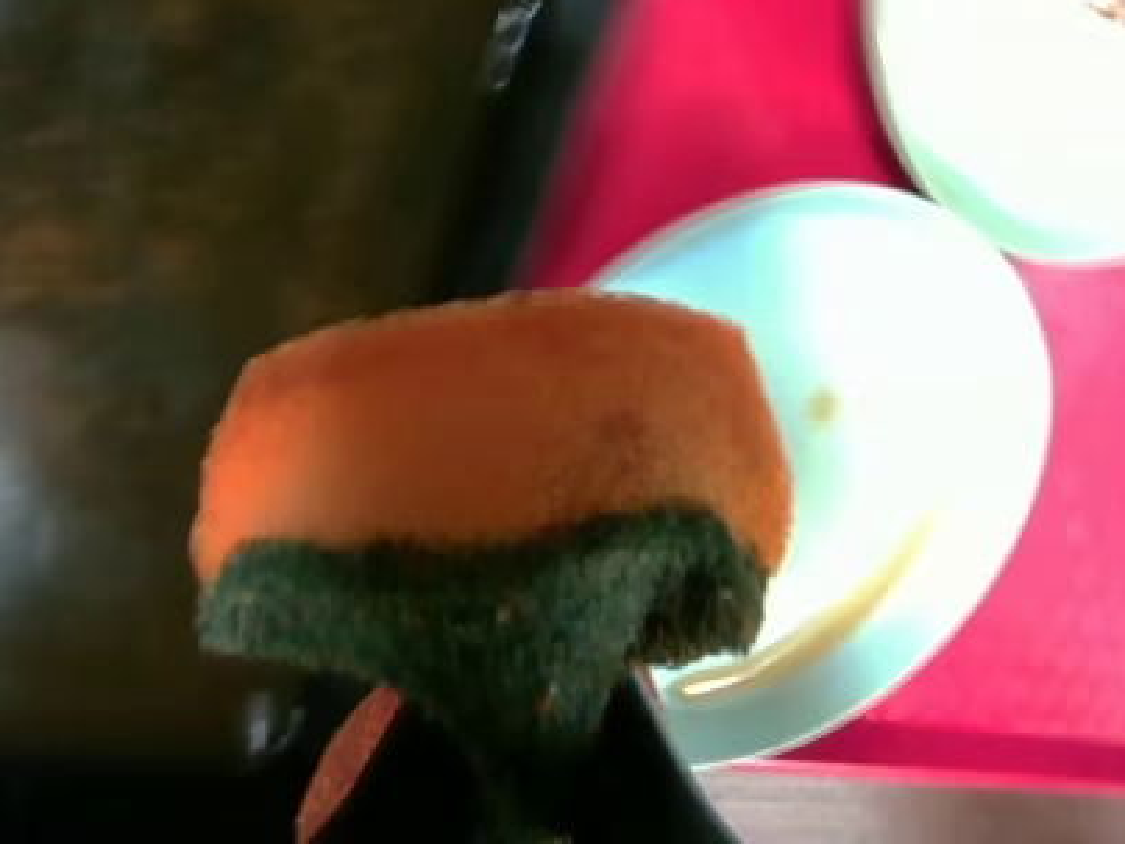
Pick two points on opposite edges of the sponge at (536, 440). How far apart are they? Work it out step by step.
Actual size ≈ 3.6 cm
Endpoints: (389, 686), (623, 297)
Apparent size = √((623 − 389)² + (686 − 297)²) = 454 px
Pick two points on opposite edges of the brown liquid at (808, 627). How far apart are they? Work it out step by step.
Actual size ≈ 8.5 cm
Endpoints: (707, 698), (918, 552)
Apparent size = √((918 − 707)² + (698 − 552)²) = 257 px
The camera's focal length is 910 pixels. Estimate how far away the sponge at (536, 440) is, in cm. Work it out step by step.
Distance = focal length × actual size ÷ apparent size = 910 × 3.6 ÷ 454 = 7.2 cm
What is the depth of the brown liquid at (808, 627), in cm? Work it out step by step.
Distance = focal length × actual size ÷ apparent size = 910 × 8.5 ÷ 257 = 30.1 cm
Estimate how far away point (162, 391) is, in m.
0.212
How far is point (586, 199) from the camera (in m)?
0.227
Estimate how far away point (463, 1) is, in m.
0.202
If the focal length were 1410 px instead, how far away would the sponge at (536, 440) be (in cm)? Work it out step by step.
Distance = focal length × actual size ÷ apparent size = 1410 × 3.6 ÷ 454 = 11.2 cm
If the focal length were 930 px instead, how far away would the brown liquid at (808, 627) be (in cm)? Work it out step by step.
Distance = focal length × actual size ÷ apparent size = 930 × 8.5 ÷ 257 = 30.8 cm
